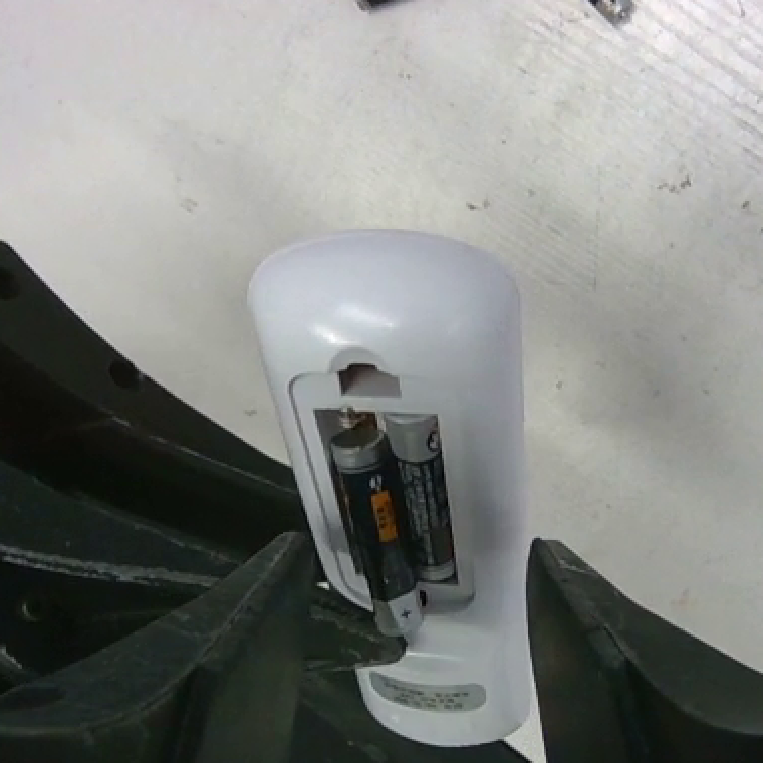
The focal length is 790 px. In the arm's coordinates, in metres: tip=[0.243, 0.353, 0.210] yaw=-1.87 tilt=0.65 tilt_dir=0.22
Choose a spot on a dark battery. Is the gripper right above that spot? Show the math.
Dark battery: pixel (410, 432)
Spot straight below the gripper: (417, 548)
Error right in the image ≈ 0.003 m
Error up in the image ≈ 0.026 m
Image right, in the arm's axes = (cos(yaw), sin(yaw)) = (cos(-1.87), sin(-1.87)) = (-0.295, -0.956)
Image up, in the arm's axes = (-sin(yaw), cos(yaw)) = (0.956, -0.295)
Move = error right × image right + error up × image up = 0.003 × (-0.295, -0.956) + 0.026 × (0.956, -0.295) = (0.024, -0.011) m
New position = tip + move = (0.243, 0.353) + (0.024, -0.011) = (0.267, 0.342) m
Length of the move = √(0.024² + (-0.011)²) = 0.026 m
Lined up (within 0.02 m)? 0.026 ≥ 0.02, so no
